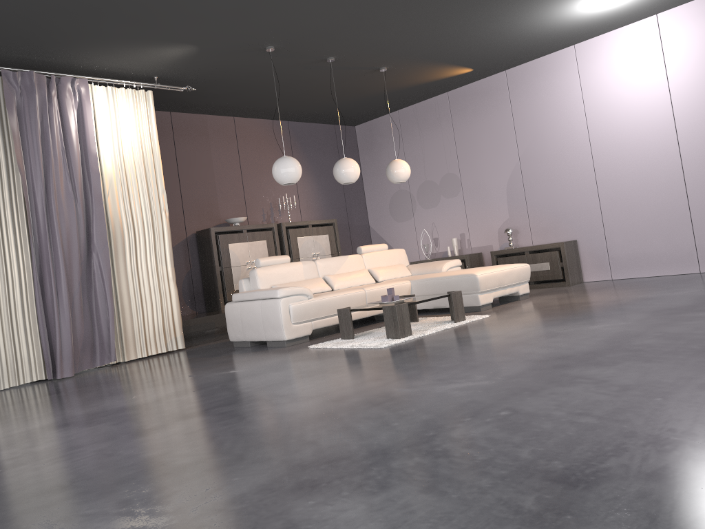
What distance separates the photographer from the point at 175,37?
5.74m

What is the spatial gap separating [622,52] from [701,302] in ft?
12.6

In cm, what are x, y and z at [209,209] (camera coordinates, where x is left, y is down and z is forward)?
(196, -35, 835)

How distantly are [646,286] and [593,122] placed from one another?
2358mm

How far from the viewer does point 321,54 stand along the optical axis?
677 centimetres

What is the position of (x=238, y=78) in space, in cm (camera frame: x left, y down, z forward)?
(134, -183, 718)

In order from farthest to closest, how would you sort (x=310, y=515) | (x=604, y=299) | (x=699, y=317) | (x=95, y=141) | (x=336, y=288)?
(x=336, y=288)
(x=95, y=141)
(x=604, y=299)
(x=699, y=317)
(x=310, y=515)

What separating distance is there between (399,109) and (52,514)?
8545mm

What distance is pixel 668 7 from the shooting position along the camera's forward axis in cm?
686

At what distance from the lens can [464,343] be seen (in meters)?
4.28

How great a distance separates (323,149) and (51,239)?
16.8 feet

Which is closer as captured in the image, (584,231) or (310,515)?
(310,515)

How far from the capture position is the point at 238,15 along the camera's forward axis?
545 centimetres

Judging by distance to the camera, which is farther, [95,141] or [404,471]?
[95,141]

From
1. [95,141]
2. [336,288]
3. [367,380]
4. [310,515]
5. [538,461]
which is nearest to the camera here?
[310,515]

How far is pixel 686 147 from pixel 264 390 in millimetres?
5729

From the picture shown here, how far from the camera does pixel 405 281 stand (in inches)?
264

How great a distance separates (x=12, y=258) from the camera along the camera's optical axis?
553cm

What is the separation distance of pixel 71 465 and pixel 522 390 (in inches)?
77.2

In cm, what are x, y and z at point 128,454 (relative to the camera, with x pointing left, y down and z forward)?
(95, 93, 258)

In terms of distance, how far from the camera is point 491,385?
290cm

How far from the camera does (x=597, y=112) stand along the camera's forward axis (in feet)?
24.8

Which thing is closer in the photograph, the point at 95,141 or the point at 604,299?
the point at 604,299
